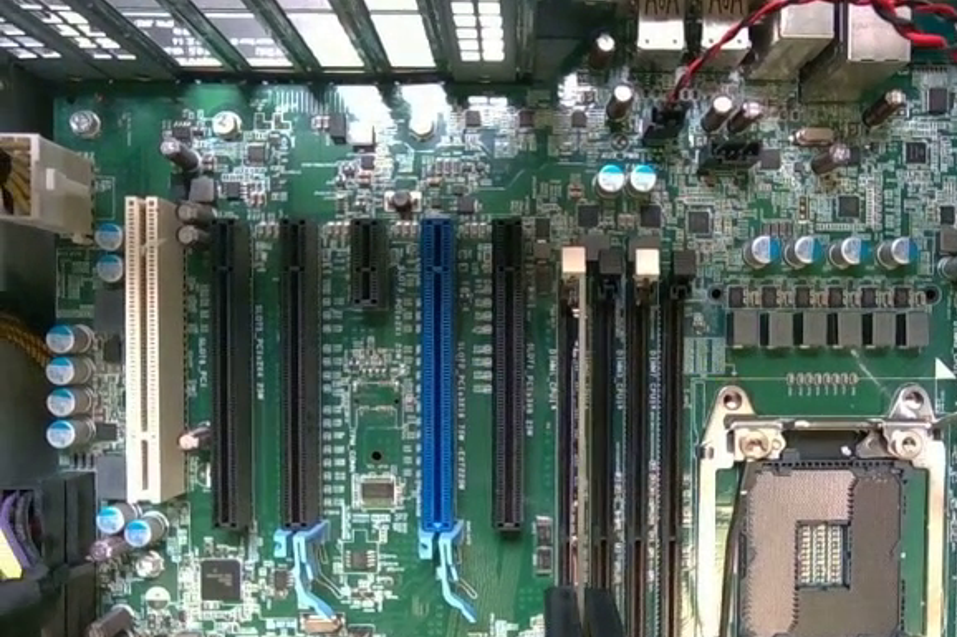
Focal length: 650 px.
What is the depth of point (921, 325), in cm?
19.3
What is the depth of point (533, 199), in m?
0.196
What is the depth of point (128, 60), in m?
0.181
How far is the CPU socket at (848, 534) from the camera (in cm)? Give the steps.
Physical size ≈ 7.8 cm
Edges: (698, 522), (945, 543)
Size in pixels = √((945 − 698)² + (543 − 522)²) = 248 px
Distance = focal length × physical size ÷ size in pixels = 650 × 7.8 ÷ 248 = 20.4 cm
